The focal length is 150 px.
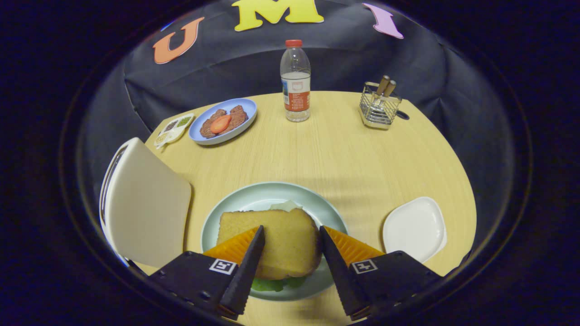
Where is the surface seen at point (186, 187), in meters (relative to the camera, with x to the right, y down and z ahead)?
(-0.194, 0.045, 0.206)

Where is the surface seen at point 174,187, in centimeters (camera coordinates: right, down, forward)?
(-19.3, 4.0, 17.1)

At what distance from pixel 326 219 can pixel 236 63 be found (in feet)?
2.261

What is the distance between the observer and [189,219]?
19.9 cm

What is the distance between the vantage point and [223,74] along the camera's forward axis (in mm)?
455

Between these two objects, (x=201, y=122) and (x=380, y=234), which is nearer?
(x=380, y=234)

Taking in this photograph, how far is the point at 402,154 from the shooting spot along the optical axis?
0.894ft

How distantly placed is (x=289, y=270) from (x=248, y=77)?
70.7cm

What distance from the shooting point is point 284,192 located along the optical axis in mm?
212

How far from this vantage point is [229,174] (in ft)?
0.855

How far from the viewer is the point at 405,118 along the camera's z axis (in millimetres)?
359

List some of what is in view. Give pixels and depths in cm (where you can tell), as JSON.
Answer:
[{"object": "table", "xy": [344, 158], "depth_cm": 27.2}, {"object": "wire holder", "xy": [379, 106]}, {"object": "white tray", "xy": [414, 226]}, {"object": "water bottle", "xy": [296, 81]}, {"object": "pale green plate", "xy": [272, 192], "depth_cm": 21.3}, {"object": "blue plate", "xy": [244, 125], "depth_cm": 31.7}]

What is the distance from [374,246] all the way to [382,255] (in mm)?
135

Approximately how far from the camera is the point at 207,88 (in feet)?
1.624

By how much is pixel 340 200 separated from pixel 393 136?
0.865 feet

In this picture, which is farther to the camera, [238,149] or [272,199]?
[238,149]

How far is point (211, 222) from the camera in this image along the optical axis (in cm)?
18.0

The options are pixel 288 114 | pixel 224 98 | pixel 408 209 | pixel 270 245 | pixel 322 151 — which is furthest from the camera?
pixel 224 98
